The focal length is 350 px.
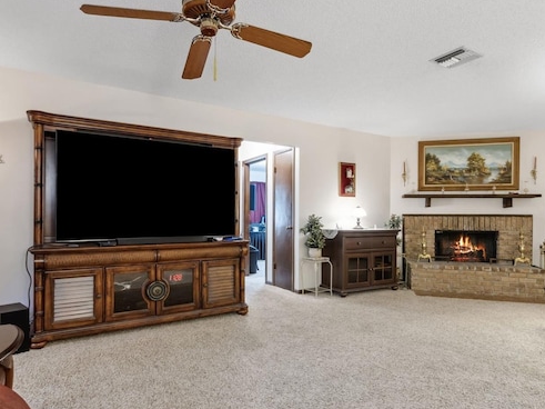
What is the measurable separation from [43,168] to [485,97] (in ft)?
15.4

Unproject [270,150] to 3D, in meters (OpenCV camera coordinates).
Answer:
(-0.04, -0.87, 5.73)

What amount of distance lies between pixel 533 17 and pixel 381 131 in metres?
3.32

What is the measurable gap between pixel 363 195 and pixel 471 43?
3.20 m

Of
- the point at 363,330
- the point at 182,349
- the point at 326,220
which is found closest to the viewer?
the point at 182,349

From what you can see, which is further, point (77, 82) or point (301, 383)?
point (77, 82)

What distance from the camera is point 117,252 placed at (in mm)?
3255

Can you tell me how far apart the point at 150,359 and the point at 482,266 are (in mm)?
4705

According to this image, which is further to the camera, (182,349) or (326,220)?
(326,220)

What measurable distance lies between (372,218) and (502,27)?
12.0 ft

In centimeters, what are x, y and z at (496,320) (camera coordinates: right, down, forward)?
(246, 128, 384)

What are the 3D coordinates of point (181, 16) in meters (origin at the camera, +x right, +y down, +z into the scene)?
(-0.49, -1.02, 1.90)

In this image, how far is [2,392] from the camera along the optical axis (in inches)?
44.7

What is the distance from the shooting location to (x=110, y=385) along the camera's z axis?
227 centimetres

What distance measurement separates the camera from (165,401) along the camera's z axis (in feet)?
6.77

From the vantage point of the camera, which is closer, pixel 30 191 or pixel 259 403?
pixel 259 403

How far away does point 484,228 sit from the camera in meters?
5.70

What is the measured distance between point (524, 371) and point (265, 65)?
10.4 ft

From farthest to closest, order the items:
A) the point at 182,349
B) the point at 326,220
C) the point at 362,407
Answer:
the point at 326,220, the point at 182,349, the point at 362,407

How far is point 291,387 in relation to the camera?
226cm

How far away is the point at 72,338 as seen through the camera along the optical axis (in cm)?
310

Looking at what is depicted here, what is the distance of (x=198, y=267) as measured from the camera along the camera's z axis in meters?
3.72

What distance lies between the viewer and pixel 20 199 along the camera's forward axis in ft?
10.5
